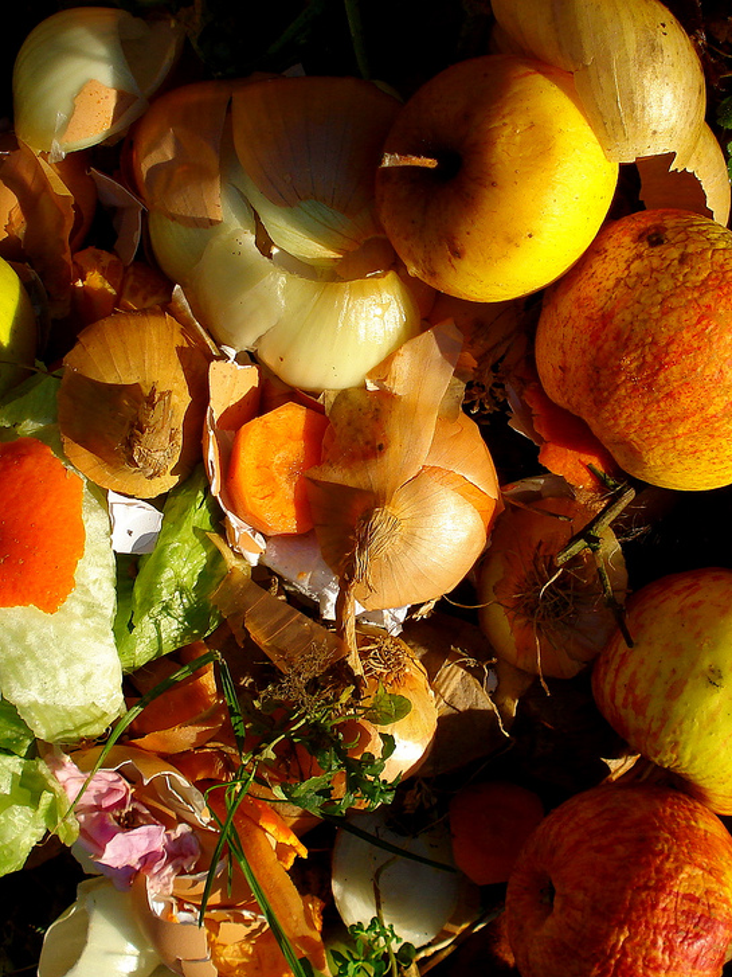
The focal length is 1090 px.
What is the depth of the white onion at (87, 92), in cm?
29.5
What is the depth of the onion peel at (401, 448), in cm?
30.4
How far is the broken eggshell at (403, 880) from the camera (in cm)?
35.0
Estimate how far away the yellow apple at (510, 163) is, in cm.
26.6
